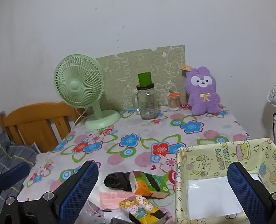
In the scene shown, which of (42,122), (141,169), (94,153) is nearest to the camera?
(141,169)

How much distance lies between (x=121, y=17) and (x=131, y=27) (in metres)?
0.07

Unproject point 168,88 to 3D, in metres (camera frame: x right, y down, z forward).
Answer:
(0.142, -0.111, 0.736)

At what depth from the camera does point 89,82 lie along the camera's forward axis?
0.55 metres

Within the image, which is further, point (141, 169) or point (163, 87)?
point (163, 87)

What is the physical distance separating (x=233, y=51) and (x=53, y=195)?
2.621 ft

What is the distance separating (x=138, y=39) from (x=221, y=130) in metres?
0.52

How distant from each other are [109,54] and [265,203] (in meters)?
0.77

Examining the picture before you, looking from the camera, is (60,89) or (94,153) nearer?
(94,153)

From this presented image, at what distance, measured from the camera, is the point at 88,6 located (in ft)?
2.07

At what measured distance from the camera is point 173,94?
647 mm

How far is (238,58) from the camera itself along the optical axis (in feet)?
2.00

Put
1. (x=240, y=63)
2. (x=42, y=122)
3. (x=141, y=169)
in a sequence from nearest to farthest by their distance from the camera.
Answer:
(x=141, y=169), (x=240, y=63), (x=42, y=122)

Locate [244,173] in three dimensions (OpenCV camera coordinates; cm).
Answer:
(6.9, 4.1, 8.1)

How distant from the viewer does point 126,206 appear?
23.3 cm

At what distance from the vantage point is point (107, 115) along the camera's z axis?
0.73 meters

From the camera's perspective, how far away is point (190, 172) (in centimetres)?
28.5

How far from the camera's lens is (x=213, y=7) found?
0.54m

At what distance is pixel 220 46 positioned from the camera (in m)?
0.61

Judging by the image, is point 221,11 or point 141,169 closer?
point 141,169

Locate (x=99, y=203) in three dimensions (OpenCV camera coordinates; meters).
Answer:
(-0.083, 0.179, 0.268)

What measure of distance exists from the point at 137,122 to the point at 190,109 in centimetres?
23.7

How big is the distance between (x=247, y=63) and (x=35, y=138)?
4.632 ft
